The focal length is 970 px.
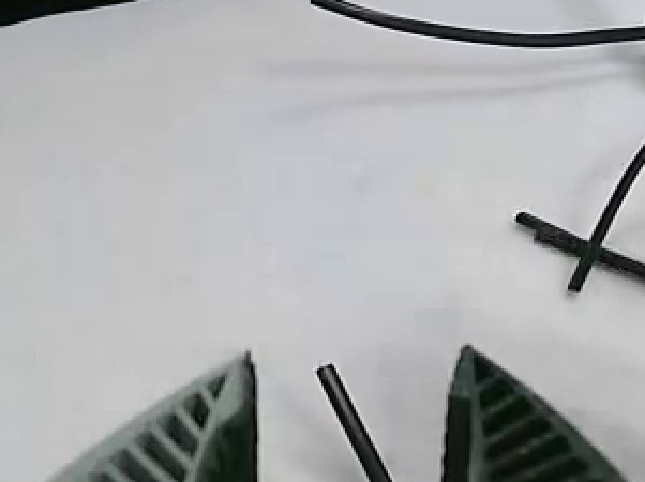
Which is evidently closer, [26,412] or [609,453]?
[609,453]

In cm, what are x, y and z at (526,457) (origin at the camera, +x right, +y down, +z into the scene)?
(2.4, 2.5, 11.3)

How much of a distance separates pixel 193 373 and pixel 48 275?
0.245ft

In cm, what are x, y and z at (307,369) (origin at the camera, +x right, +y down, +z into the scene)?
(-0.4, 3.8, 28.7)

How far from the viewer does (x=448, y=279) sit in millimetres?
305

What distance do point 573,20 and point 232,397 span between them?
1.044 ft

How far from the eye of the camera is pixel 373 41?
409mm

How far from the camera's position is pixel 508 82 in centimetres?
37.4

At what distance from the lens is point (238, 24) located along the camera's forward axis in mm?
434

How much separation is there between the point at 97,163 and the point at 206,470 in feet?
0.931

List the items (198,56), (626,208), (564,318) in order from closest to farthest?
(564,318) < (626,208) < (198,56)

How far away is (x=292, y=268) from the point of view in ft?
1.043

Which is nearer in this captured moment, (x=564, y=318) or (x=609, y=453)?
(x=609, y=453)

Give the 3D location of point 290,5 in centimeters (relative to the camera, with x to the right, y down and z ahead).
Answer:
(-1.5, -10.8, 44.0)

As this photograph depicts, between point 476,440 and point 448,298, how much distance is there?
18.1cm

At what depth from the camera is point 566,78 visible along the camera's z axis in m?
0.371

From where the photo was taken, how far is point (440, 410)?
0.271m

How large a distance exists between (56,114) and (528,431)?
32.5cm

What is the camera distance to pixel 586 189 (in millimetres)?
326

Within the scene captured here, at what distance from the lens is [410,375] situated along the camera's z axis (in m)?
0.281

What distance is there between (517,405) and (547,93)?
0.261 metres

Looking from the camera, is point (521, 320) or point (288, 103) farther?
point (288, 103)

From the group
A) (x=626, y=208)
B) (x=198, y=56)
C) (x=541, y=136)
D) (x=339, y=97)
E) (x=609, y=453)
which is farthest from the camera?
(x=198, y=56)
